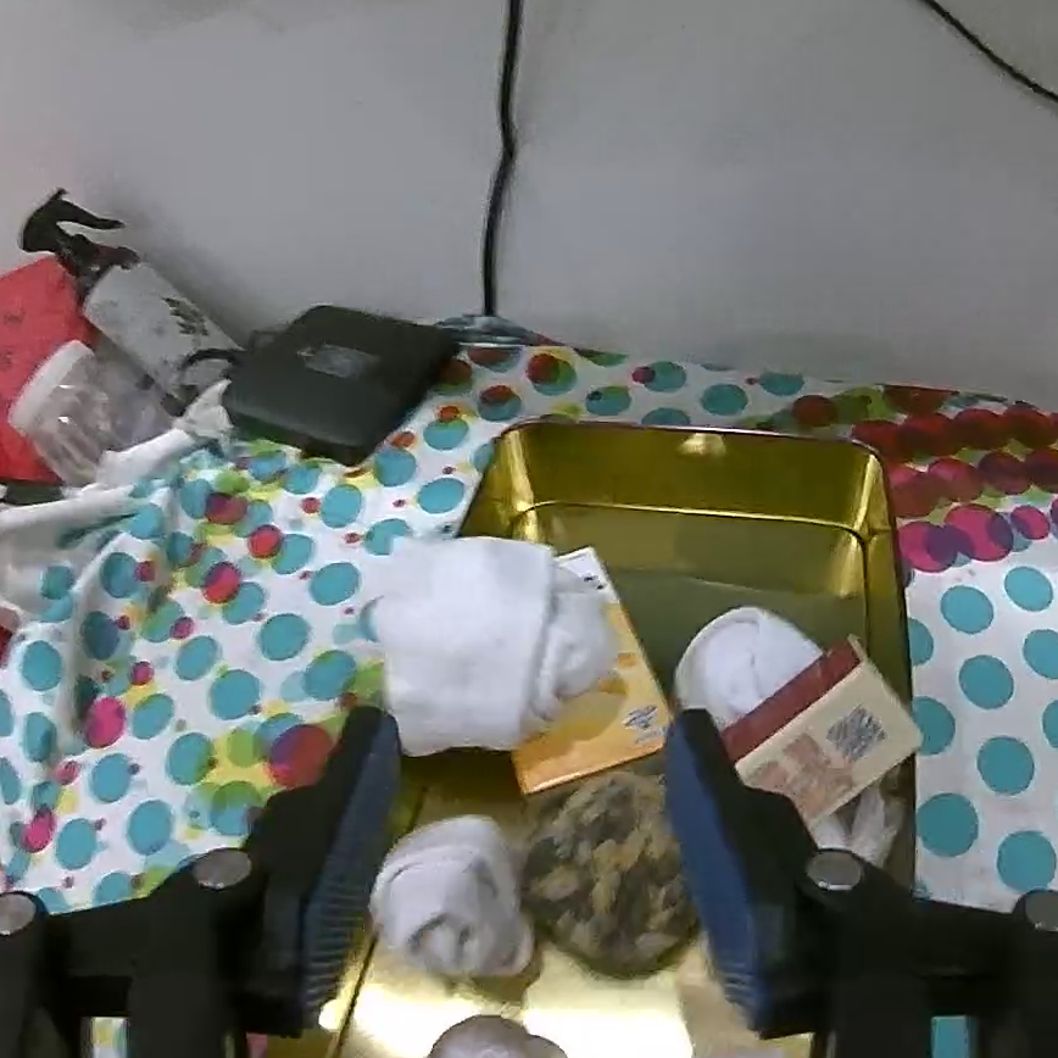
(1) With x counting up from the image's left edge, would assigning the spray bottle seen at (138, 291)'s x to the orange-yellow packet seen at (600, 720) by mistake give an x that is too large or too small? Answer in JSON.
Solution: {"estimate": "too small"}
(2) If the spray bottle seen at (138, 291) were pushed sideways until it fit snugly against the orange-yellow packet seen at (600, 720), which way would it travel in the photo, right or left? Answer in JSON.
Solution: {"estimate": "right"}
